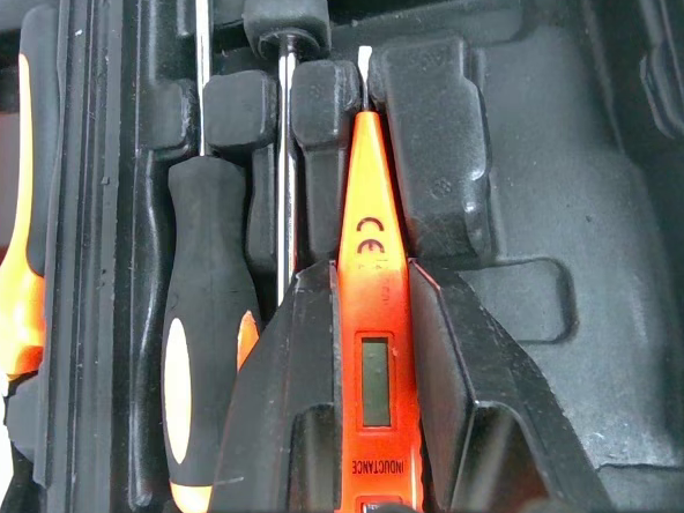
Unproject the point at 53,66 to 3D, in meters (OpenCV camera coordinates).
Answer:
(-0.075, -0.049, 0.116)

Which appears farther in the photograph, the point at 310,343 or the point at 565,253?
the point at 565,253

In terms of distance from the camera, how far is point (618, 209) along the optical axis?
103 mm

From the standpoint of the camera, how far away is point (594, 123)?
0.107 meters

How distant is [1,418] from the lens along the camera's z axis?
0.371 feet

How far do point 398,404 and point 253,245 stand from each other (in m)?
0.048

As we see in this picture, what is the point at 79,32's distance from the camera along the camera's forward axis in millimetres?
113

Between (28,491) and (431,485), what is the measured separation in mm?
101

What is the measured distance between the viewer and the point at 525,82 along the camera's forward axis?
0.112 metres

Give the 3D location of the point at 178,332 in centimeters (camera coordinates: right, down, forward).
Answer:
(-3.6, 1.7, 10.0)

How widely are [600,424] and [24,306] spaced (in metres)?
0.136

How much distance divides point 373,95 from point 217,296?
0.184 ft

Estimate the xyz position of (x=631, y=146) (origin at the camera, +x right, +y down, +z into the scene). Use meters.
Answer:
(0.065, -0.025, 0.102)

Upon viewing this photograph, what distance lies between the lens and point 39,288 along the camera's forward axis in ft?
0.364

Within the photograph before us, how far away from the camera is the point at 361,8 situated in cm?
11.9

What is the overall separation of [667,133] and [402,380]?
72mm

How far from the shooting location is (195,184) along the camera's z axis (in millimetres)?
107

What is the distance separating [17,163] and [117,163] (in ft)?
0.128

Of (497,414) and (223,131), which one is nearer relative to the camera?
(497,414)

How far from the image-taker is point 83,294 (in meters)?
0.105
